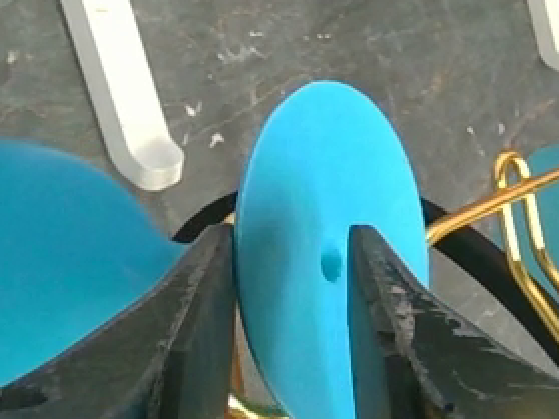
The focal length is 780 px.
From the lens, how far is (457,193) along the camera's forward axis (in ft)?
2.090

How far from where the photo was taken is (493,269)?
0.800ft

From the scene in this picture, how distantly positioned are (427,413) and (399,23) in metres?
0.558

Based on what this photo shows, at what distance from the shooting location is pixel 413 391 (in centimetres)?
7.6

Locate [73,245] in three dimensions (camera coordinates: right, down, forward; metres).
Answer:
(-0.051, 0.009, 0.197)

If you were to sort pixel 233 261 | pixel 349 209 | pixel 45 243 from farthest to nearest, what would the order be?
pixel 45 243
pixel 349 209
pixel 233 261

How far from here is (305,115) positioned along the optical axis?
15.8 centimetres

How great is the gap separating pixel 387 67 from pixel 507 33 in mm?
179

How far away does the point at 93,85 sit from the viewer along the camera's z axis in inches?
16.15

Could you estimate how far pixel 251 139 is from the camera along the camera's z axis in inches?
19.36

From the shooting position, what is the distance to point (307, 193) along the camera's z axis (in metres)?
0.160

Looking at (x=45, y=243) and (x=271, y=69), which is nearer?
(x=45, y=243)

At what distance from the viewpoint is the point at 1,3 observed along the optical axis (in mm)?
385

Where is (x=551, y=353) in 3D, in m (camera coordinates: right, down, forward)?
(0.081, 0.043, 0.235)

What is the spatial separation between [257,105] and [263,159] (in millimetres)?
350

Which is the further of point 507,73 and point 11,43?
point 507,73

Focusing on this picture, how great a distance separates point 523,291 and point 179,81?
27.4cm

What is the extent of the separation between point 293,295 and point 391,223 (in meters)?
0.033

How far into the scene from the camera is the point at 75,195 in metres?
0.208

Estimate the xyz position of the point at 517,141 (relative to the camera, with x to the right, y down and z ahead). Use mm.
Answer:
(216, -62, 700)

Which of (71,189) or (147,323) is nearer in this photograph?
(147,323)

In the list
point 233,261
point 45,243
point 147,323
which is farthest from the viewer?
point 45,243
